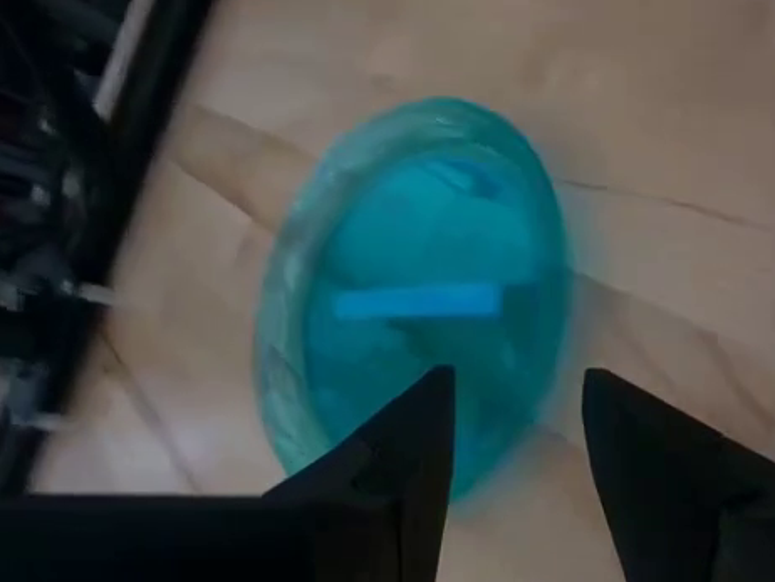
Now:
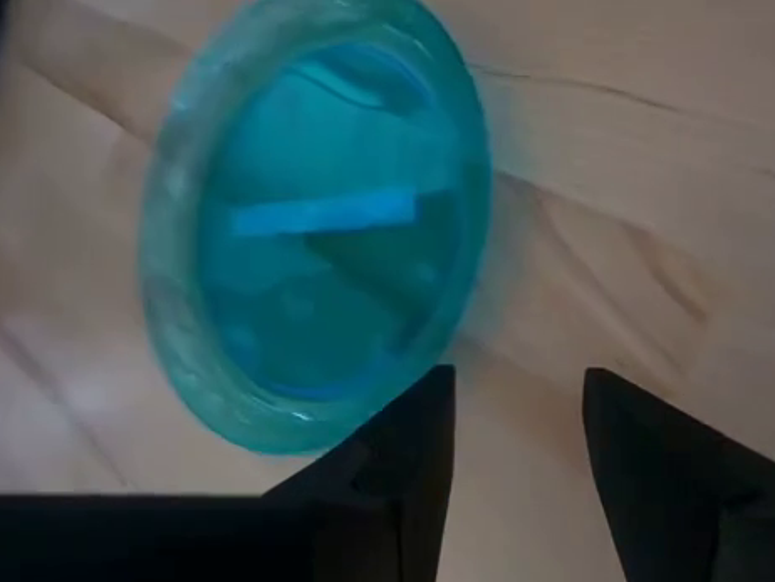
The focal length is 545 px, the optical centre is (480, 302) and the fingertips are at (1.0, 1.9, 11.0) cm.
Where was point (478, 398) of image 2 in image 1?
[543, 481]
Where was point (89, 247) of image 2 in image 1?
[213, 318]
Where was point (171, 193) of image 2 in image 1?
[287, 276]
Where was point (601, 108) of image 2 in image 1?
[673, 220]
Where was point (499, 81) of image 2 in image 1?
[579, 193]
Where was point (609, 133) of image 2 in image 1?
[680, 243]
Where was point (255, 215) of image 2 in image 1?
[357, 299]
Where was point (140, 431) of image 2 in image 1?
[236, 483]
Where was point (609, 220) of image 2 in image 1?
[681, 322]
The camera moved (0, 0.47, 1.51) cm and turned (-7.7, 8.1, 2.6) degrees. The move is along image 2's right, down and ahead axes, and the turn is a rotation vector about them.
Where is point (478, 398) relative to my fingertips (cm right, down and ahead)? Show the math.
In image 1: (543, 481)
Lens distortion: small
Corrected for the turn = (543, 481) rotated by (7.7, -8.1, -2.6) degrees = (471, 401)
Shift in x = 471 - 478 = -7 px, too small to triangulate
Estimated depth ≈ 15.8 cm
Right of the camera = (x - centre x) · depth / focal length = (478 - 480) · 15.8 / 545 = -0.1 cm
Down from the camera = (y - centre y) · depth / focal length = (398 - 302) · 15.8 / 545 = 2.8 cm
From the fingertips = (right, down, depth) - fingertips = (-0.1, 2.8, 15.8) - (1.0, 1.9, 11.0) = (-1.1, 0.9, 4.8) cm
Is that point where the fingertips would close? no
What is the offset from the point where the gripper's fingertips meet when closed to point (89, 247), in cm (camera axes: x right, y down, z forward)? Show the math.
In image 1: (213, 318)
Lens distortion: small, but the point shifts too little to triangulate reliably
Estimated depth ≈ 27.0 cm
Right of the camera ≈ -19.6 cm
Down from the camera ≈ -2.8 cm
From the fingertips = (right, down, depth) - fingertips = (-19.6, -2.8, 27.0) - (1.0, 1.9, 11.0) = (-20.6, -4.7, 16.0) cm
Is that point where the fingertips would close? no
